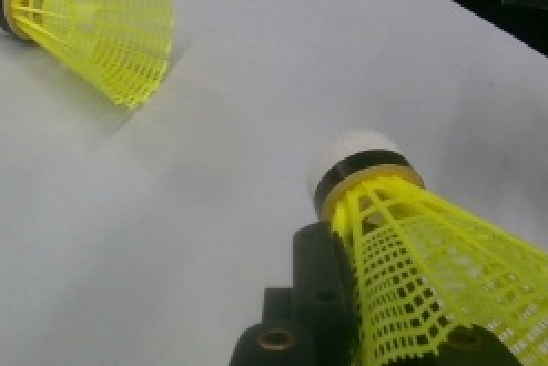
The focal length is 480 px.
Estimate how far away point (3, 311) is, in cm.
15.9
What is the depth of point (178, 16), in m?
0.272
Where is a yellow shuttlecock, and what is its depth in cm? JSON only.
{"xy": [94, 12], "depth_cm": 18.9}
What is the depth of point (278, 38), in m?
0.289
